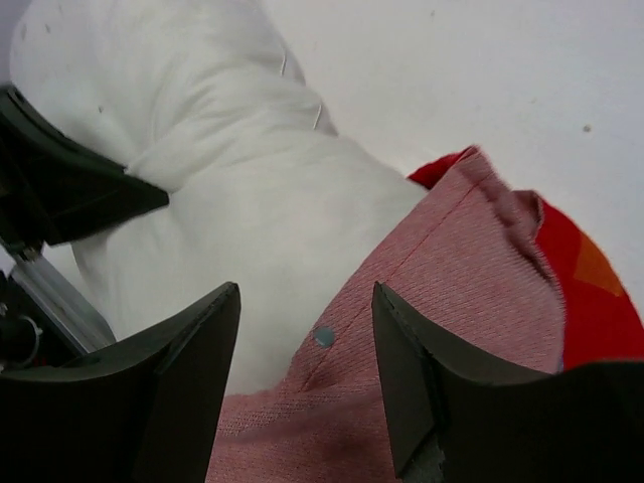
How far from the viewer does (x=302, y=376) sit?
19.6cm

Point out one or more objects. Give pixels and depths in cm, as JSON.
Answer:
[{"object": "pillowcase", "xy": [453, 272], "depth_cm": 20.7}]

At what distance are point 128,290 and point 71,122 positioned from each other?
16.3cm

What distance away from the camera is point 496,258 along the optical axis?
0.21 meters

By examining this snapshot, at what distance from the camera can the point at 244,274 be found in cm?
24.3

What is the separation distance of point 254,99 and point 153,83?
8.7cm

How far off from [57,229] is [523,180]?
0.40m

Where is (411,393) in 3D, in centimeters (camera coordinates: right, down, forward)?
(2.0, 3.2, 8.6)

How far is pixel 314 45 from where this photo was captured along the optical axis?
1.564 ft

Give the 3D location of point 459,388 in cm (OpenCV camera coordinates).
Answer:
(2.0, 2.1, 5.7)

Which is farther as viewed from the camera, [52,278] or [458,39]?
[52,278]

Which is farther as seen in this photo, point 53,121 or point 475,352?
point 53,121

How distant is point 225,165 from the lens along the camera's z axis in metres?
0.27

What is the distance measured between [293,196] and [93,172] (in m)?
0.14

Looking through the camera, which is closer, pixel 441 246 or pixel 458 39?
pixel 441 246

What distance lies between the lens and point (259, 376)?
0.23 metres

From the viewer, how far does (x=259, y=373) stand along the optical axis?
23.1 cm

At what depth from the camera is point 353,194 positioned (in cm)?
24.3
